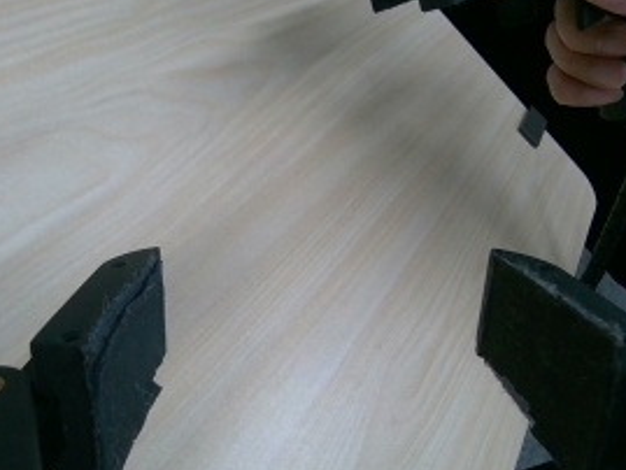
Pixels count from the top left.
closer to camera: pixel (410, 38) or pixel (333, 454)? Answer: Pixel (333, 454).
Does pixel (396, 12) lie beyond 20 cm of the camera? Yes or no? Answer: Yes.
how far away is pixel (105, 368) from pixel (250, 408)
I need it in cm. Answer: 13 cm.
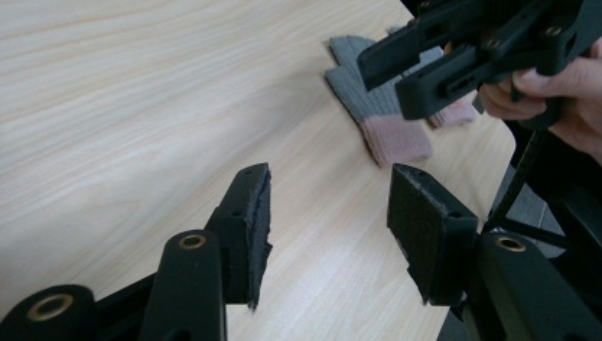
closer to camera: pixel (562, 295) or pixel (59, 104)? Answer: Pixel (562, 295).
Does pixel (412, 181) lie beyond 11 cm of the camera? Yes or no? Answer: No.
how far away is pixel (562, 295) from pixel (412, 181)
I need it in cm. Answer: 4 cm.
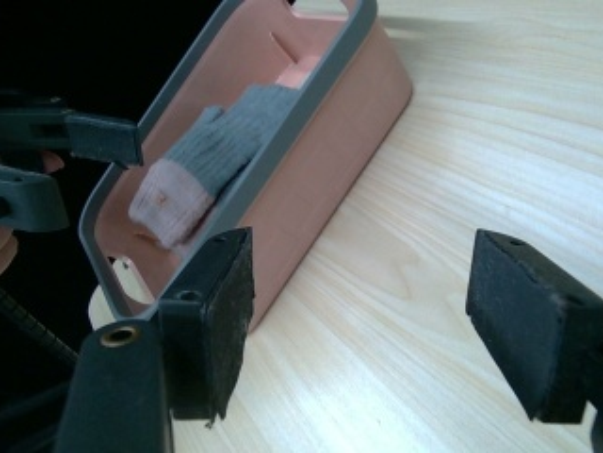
closer to camera: pixel (264, 150) or pixel (260, 74)? Answer: Pixel (264, 150).
Does pixel (283, 151) lie beyond 61 cm of the camera? Yes or no? Answer: No.
how far away is pixel (228, 150) from pixel (264, 150)
I need it in cm. Answer: 7 cm.
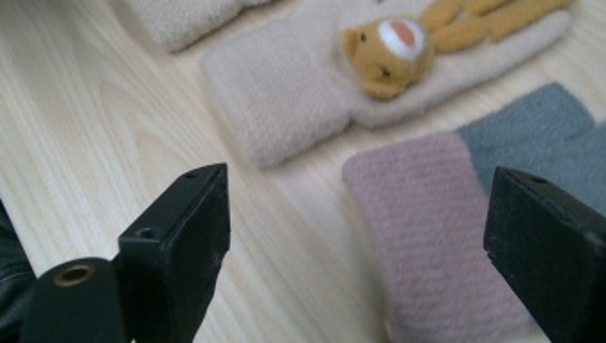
closer to camera: pixel (556, 216) or pixel (263, 94)? Answer: Pixel (556, 216).
Does pixel (186, 33) lie beyond 10 cm of the camera? Yes or no? Answer: Yes.
how far away is pixel (186, 33) from pixel (142, 325)
I need it in cm. Answer: 18 cm.
